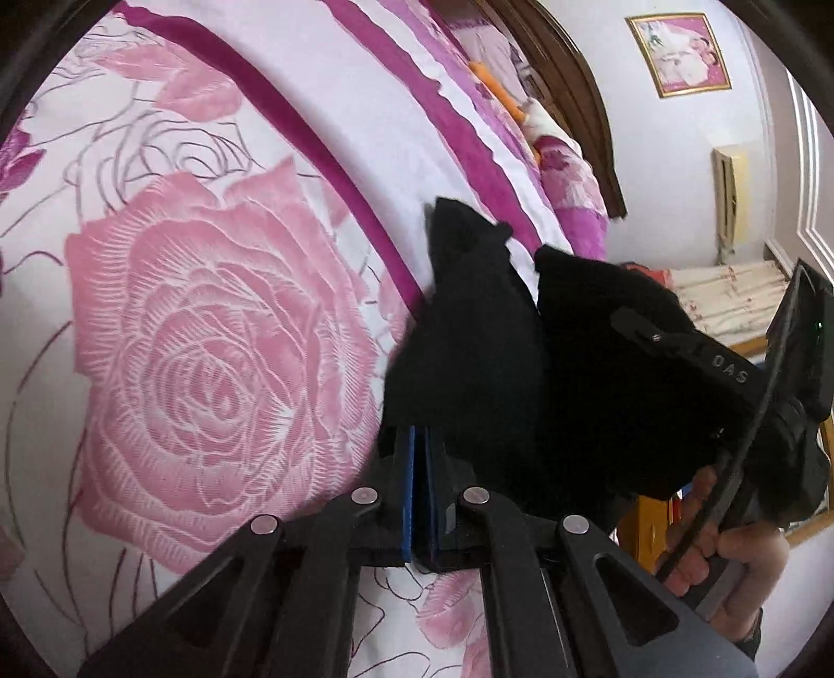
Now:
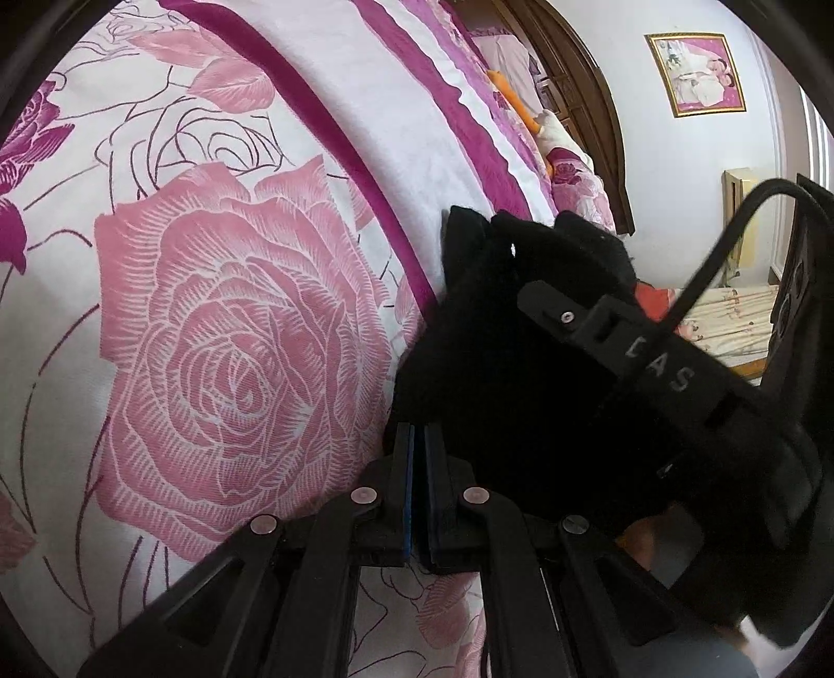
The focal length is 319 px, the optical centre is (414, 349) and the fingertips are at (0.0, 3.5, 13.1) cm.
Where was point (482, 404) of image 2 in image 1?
[476, 397]
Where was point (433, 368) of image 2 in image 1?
[423, 363]
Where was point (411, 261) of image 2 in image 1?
[391, 255]
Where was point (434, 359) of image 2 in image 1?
[428, 355]
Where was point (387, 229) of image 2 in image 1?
[364, 224]
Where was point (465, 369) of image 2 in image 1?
[457, 362]
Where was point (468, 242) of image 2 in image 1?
[454, 233]
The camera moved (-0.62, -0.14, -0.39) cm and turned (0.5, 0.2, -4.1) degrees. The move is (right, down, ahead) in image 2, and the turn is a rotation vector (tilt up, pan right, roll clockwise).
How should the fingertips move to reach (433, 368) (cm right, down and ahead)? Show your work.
Match in image 1: (423, 363)
Lens distortion: too large to triangulate
Estimated depth ≈ 13.7 cm
Right of the camera = (x - centre x) * depth / focal length = (433 - 414) * 13.7 / 319 = 0.8 cm
Down from the camera = (y - centre y) * depth / focal length = (368 - 349) * 13.7 / 319 = 0.8 cm
From the fingertips = (right, down, depth) - fingertips = (0.8, 0.8, 13.7) - (0.0, 3.5, 13.1) = (0.8, -2.7, 0.6) cm
If I closed now, would that point be between the fingertips? no
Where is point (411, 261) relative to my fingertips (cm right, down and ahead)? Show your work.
Match in image 1: (391, 255)
Lens distortion: small
With the camera's turn undone = (391, 255) rotated by (-0.5, -0.2, 4.1) degrees = (397, 257)
Shift in x = 397 - 411 = -14 px
Pixels from centre = 397 - 414 = -17 px
Depth = (focal length * move right - pixels from centre * move ahead) / shift = (319 * (-0.62) - (-17) * (-0.39)) / (-14) = (-197.78 - 6.63) / (-14) = -204.41 / (-14) = 14.6 cm
Right of the camera ≈ -0.2 cm
Down from the camera ≈ -4.2 cm
From the fingertips = (right, down, depth) - fingertips = (-0.2, -4.2, 14.6) - (0.0, 3.5, 13.1) = (-0.2, -7.7, 1.5) cm
If I closed now, would that point be between the fingertips? no
